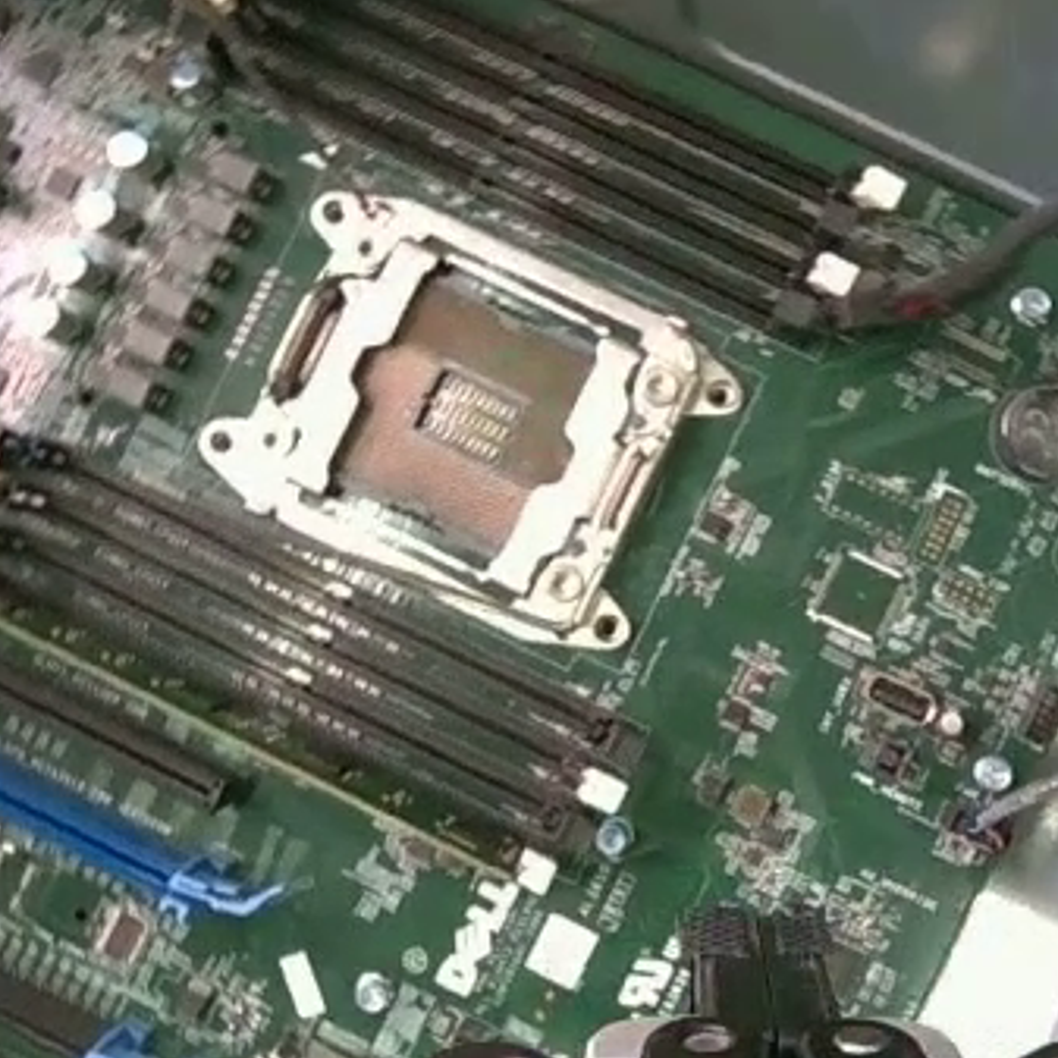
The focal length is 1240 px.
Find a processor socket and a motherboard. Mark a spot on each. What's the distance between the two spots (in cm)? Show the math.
Processor socket: pixel (466, 422), depth ≈ 26.9 cm
Motherboard: pixel (334, 557), depth ≈ 26.8 cm
Offset across the image ≈ 4.1 cm
Depth offset = 26.9 - 26.8 = 0.1 cm
Straight-line distance = sqrt(offset across the image^2 + depth offset^2) = sqrt(4.1^2 + 0.1^2) = 4.1 cm
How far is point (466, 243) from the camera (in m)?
0.27
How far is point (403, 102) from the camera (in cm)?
26.9
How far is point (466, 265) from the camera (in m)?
0.27
